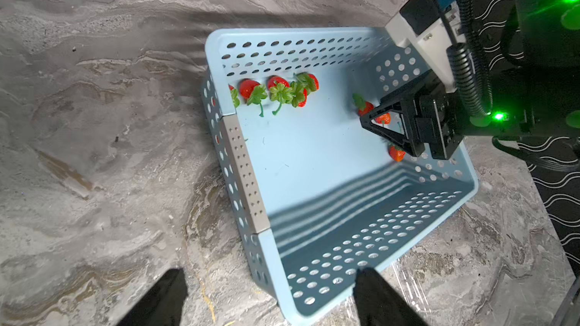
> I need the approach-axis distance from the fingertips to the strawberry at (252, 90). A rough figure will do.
Roughly 0.21 meters
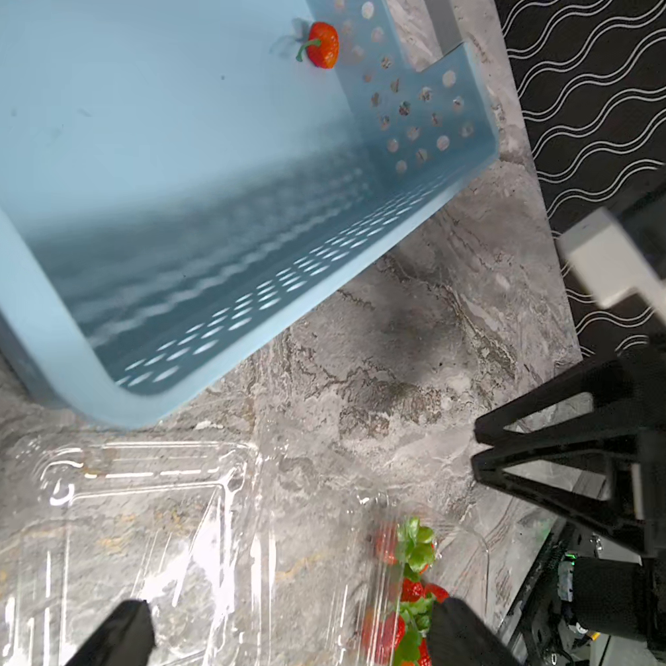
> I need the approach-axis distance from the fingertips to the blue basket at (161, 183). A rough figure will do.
Roughly 0.16 meters
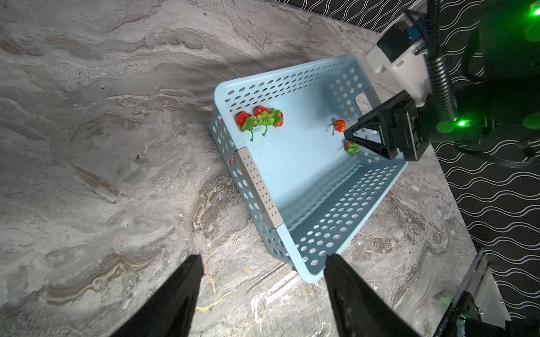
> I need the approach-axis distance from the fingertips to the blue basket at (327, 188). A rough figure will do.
Roughly 0.22 meters
